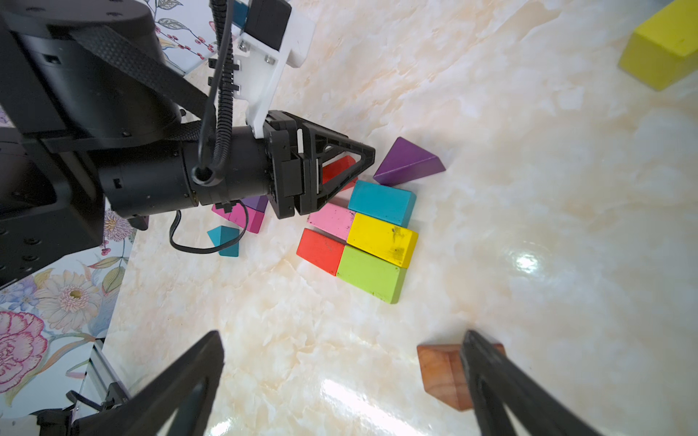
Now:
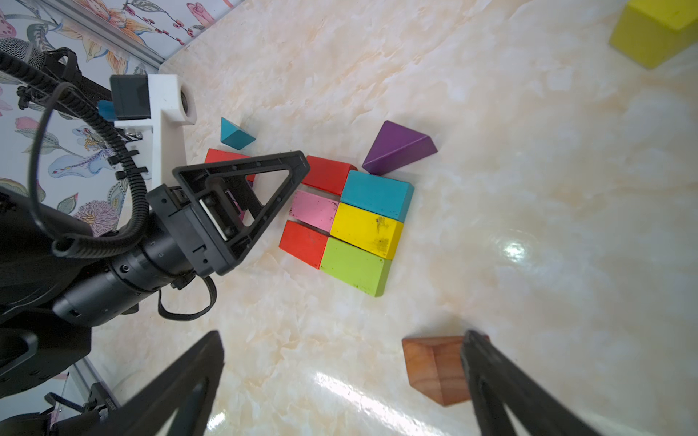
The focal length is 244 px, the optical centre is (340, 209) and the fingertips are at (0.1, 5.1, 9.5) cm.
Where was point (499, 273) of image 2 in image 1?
[513, 284]
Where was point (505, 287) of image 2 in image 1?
[519, 297]
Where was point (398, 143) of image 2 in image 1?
[408, 160]
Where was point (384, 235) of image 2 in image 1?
[399, 244]
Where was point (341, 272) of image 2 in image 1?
[358, 279]
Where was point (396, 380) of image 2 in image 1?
[411, 386]
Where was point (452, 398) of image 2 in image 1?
[467, 403]
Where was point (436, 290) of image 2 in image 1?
[450, 298]
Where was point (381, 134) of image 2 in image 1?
[393, 150]
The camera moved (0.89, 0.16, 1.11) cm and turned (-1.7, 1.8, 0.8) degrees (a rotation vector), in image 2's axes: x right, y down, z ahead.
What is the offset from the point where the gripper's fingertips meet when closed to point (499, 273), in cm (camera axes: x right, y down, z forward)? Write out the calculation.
Same point in image 1: (513, 284)
Lens distortion: small
With the camera's turn undone = (513, 284) rotated by (1.7, -1.8, -0.8) degrees = (501, 272)
Parallax in x = 501 − 499 = 2 px, too small to triangulate
Depth by eye ≈ 16.4 cm
Right of the camera ≈ 10.7 cm
Down from the camera ≈ 4.1 cm
Offset = (right, down, depth) − fingertips = (10.7, 4.1, 16.4) − (0.1, 5.1, 9.5) = (10.6, -1.0, 6.9) cm
Would the fingertips close on that exact spot? no
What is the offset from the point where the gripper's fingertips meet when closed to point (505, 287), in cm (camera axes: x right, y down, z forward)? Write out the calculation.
Same point in image 1: (519, 297)
Lens distortion: small
With the camera's turn undone = (519, 297) rotated by (1.7, -1.8, -0.8) degrees = (507, 285)
Parallax in x = 507 − 505 = 2 px, too small to triangulate
Depth by eye ≈ 16.1 cm
Right of the camera ≈ 10.9 cm
Down from the camera ≈ 4.8 cm
Offset = (right, down, depth) − fingertips = (10.9, 4.8, 16.1) − (0.1, 5.1, 9.5) = (10.8, -0.3, 6.6) cm
Would the fingertips close on that exact spot? no
